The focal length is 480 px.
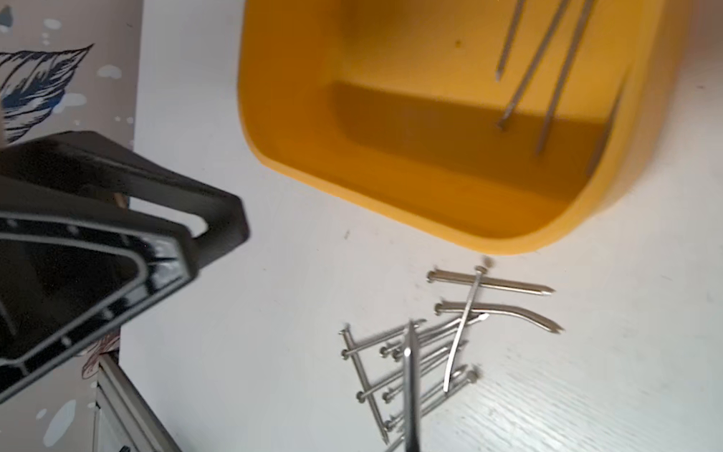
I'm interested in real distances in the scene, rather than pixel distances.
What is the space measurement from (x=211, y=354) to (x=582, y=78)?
0.412 metres

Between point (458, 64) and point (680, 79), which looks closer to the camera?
point (680, 79)

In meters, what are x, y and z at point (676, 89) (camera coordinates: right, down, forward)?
(0.128, -0.051, 0.181)

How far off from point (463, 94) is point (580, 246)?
9.8cm

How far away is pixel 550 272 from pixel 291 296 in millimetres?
219

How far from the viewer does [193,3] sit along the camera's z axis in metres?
0.504

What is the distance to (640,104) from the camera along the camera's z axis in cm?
13.5

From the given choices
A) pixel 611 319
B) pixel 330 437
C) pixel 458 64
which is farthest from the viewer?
pixel 330 437

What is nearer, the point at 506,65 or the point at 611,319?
the point at 611,319

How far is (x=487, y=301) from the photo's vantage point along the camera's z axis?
0.827 feet

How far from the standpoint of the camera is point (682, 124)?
0.592 ft

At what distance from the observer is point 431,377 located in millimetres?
282

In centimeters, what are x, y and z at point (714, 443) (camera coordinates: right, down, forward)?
(13.8, 7.9, 17.7)

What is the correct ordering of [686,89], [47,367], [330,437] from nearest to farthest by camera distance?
[47,367] < [686,89] < [330,437]

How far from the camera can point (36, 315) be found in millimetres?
152

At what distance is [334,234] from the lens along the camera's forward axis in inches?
13.61

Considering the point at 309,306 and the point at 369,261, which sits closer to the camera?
the point at 369,261

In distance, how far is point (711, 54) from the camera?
172 millimetres

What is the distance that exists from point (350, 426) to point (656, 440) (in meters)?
0.199

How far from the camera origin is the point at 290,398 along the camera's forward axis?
390 millimetres

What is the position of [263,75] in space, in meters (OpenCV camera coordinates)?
(-0.060, -0.089, 0.309)

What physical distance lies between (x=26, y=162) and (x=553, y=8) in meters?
0.217

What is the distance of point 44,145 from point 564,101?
204 mm
